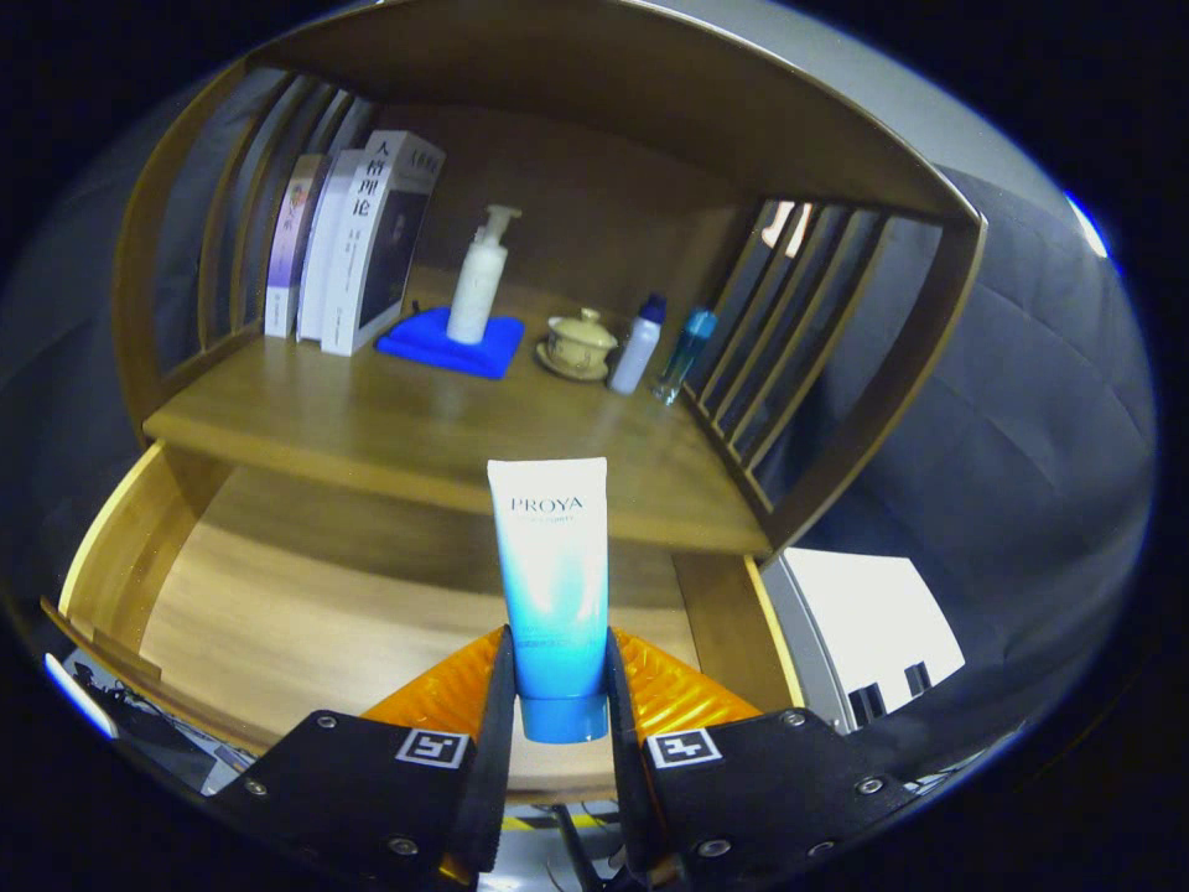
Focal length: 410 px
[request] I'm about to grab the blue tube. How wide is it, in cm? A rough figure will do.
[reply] 3cm or so.
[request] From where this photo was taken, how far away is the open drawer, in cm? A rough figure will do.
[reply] Looks like 24cm.
